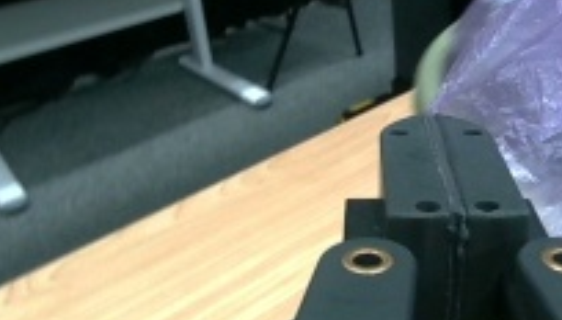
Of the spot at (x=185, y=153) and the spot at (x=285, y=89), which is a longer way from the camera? the spot at (x=285, y=89)
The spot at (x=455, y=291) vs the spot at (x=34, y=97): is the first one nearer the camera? yes
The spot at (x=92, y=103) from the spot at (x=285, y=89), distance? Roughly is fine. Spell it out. sixty-three centimetres
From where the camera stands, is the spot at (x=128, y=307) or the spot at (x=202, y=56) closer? the spot at (x=128, y=307)
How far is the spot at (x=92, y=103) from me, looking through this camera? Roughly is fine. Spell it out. two hundred eleven centimetres
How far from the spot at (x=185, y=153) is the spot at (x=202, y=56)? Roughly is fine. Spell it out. fifty-one centimetres
